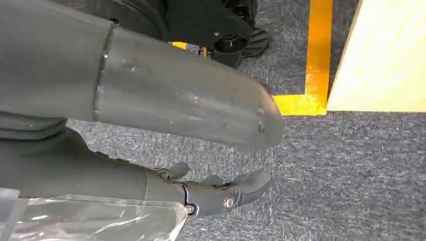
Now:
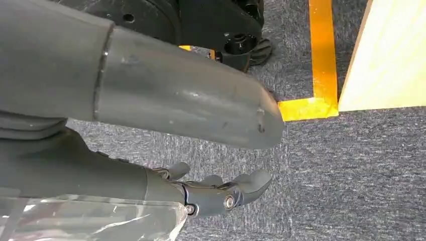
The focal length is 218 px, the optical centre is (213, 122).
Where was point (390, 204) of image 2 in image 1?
[362, 201]
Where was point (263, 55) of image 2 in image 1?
[259, 48]
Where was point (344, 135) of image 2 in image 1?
[330, 134]
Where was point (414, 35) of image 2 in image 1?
[396, 50]
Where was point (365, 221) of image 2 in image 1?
[339, 216]
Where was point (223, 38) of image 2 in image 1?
[213, 37]
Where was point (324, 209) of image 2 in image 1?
[303, 202]
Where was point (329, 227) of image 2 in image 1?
[305, 219]
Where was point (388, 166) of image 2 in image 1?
[366, 166]
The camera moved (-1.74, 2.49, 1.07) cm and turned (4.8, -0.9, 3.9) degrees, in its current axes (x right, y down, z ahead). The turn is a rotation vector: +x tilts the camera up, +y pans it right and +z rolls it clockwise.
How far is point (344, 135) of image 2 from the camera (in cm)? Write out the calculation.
Match in image 1: (330, 134)
Lens distortion: small
Corrected for the turn = (330, 134) rotated by (-4.8, 0.9, -3.9) degrees = (336, 144)
Disparity in y = 144 - 135 = 9 px, too small to triangulate
Depth by eye: about 57.0 cm
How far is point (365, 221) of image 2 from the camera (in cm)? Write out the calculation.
Match in image 1: (339, 216)
Lens distortion: small
Corrected for the turn = (339, 216) rotated by (-4.8, 0.9, -3.9) degrees = (356, 230)
Disparity in x = 356 - 365 = -9 px, too small to triangulate
Depth by eye: about 51.3 cm
